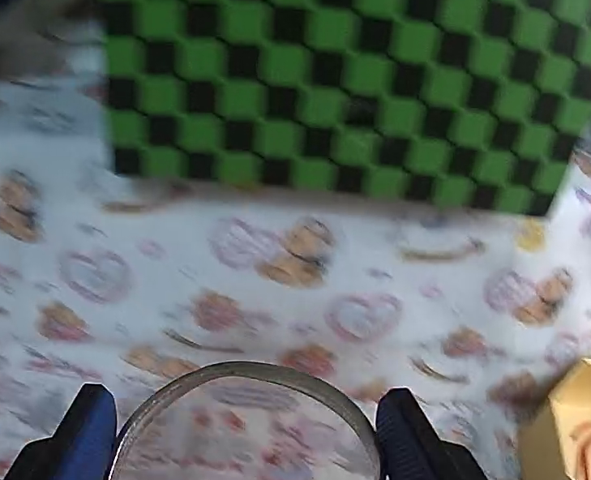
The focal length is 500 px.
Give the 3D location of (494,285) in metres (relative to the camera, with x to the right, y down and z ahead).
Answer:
(0.097, 0.021, 0.228)

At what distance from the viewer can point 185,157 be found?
0.548 feet

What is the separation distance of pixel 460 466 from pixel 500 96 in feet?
0.394

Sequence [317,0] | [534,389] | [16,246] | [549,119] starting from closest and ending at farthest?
[317,0], [549,119], [16,246], [534,389]

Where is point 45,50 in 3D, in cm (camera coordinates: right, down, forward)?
(-14.7, -11.7, 25.9)

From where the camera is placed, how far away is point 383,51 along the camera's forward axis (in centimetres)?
14.5

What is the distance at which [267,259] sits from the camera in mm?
217

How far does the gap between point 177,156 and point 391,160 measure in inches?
2.89

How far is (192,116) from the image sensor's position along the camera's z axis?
0.158m

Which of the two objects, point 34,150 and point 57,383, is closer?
point 34,150

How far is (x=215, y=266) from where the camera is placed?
0.717 ft

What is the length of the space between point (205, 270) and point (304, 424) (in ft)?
0.332

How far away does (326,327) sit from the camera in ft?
0.795

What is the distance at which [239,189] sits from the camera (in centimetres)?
19.8

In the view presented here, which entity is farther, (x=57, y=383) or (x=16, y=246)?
(x=57, y=383)

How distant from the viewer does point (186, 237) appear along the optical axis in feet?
0.690

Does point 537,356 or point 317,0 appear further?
point 537,356

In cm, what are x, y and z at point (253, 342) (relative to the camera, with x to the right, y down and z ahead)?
(-2.1, 5.2, 24.7)

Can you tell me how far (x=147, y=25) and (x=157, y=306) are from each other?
0.453 ft

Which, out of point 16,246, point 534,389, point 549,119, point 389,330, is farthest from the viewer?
point 534,389

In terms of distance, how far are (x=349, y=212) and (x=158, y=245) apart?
0.084 meters

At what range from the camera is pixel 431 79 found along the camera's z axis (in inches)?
5.92

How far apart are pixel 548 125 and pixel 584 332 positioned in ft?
0.488
